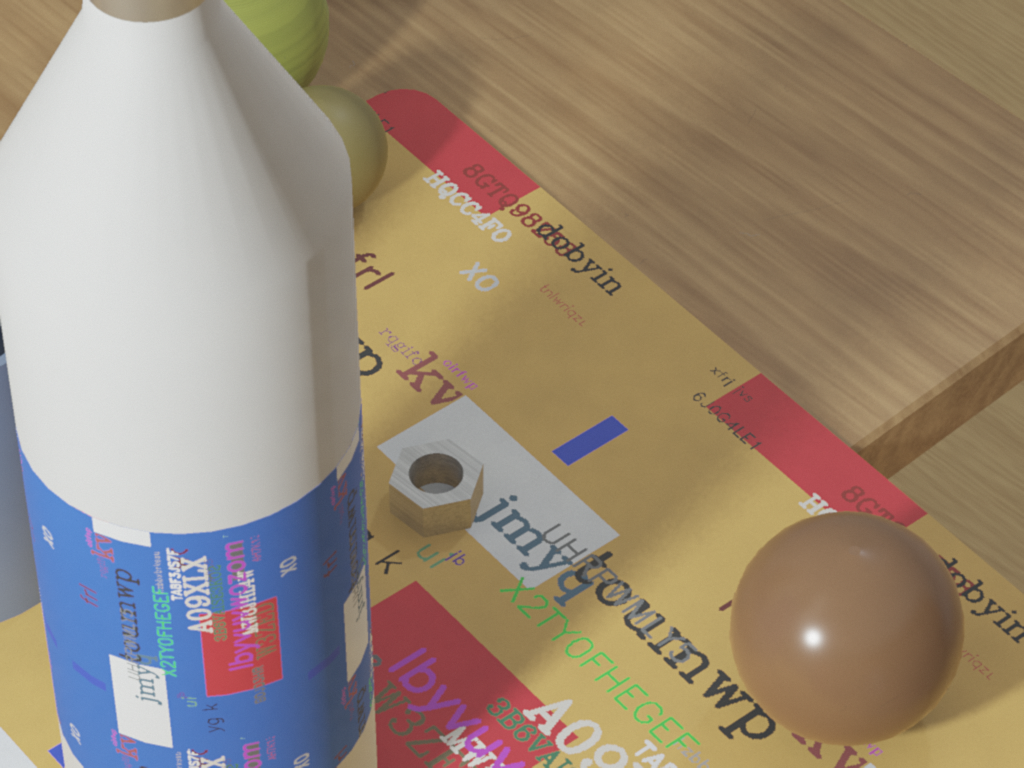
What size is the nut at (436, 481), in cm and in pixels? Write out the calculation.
Real size ≈ 3.0 cm
Edge pixels: (436, 441), (436, 534)
Size in pixels = 534 - 441 = 93 px
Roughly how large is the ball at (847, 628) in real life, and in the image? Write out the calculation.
Real size ≈ 6.6 cm
Edge pixels: (730, 620), (963, 636)
Size in pixels = sqrt((963 - 730)^2 + (636 - 620)^2) = 234 px
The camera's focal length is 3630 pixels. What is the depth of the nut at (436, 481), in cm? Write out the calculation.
Distance = focal length * real size / size in pixels = 3630 * 3.0 / 93 = 117.1 cm
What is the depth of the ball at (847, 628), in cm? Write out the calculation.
Distance = focal length * real size / size in pixels = 3630 * 6.6 / 234 = 102.4 cm
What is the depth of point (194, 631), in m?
0.924
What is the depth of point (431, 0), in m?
1.279
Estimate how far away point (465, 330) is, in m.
1.164
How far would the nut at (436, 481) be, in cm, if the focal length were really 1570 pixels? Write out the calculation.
Distance = focal length * real size / size in pixels = 1570 * 3.0 / 93 = 50.6 cm
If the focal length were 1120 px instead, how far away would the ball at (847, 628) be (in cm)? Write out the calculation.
Distance = focal length * real size / size in pixels = 1120 * 6.6 / 234 = 31.6 cm
